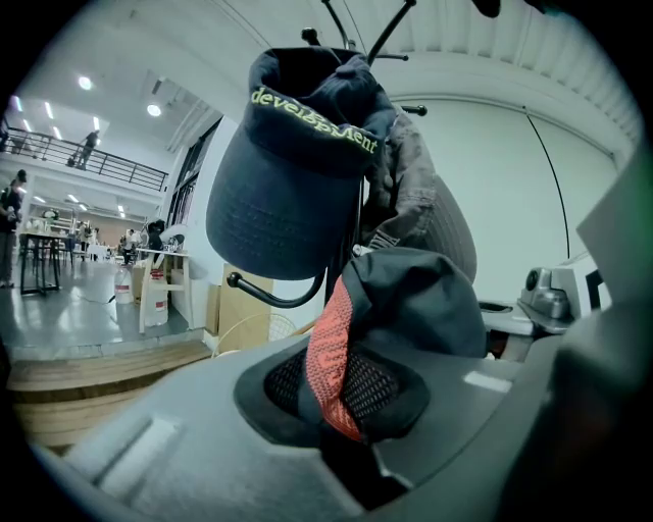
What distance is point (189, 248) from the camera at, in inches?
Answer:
61.1 in
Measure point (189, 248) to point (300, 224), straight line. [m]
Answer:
2.235 m
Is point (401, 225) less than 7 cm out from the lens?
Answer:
nope
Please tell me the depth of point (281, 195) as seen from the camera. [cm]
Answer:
8.3 cm
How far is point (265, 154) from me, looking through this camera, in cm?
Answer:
7.5 cm
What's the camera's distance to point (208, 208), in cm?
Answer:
9.8 cm
